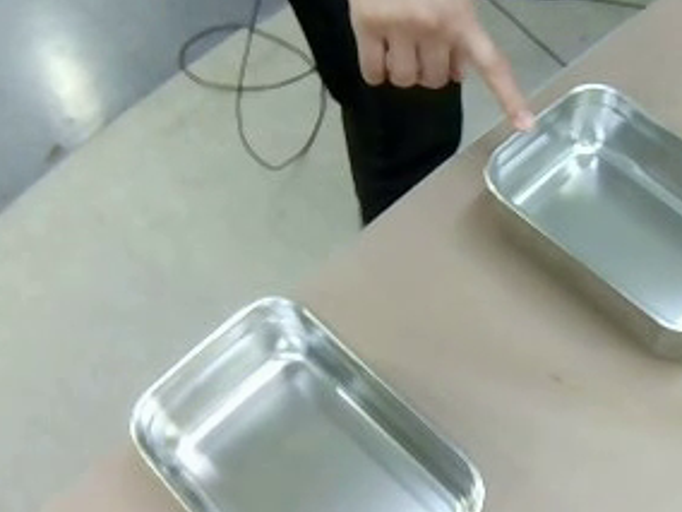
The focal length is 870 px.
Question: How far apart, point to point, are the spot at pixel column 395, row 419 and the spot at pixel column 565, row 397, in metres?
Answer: 0.111 m.

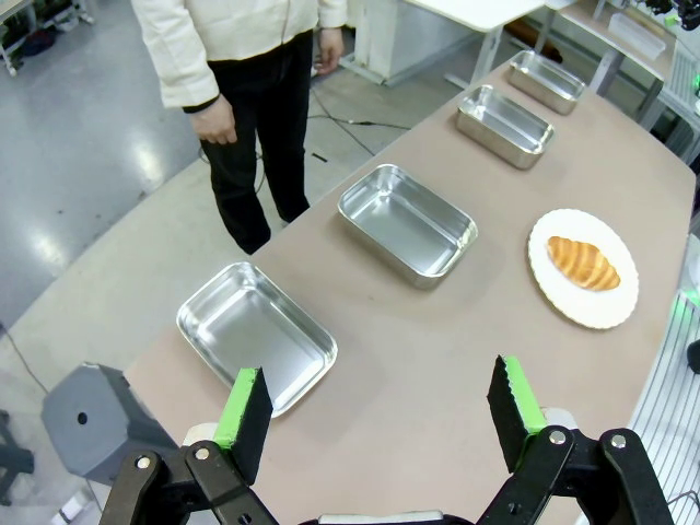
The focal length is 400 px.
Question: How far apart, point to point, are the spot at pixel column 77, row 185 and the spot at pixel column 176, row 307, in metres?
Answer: 1.029 m.

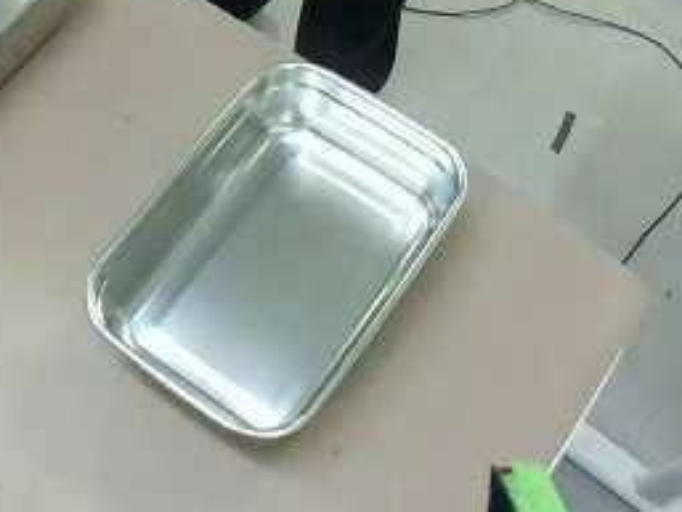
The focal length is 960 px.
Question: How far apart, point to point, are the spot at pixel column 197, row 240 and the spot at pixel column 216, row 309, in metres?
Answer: 0.038 m.

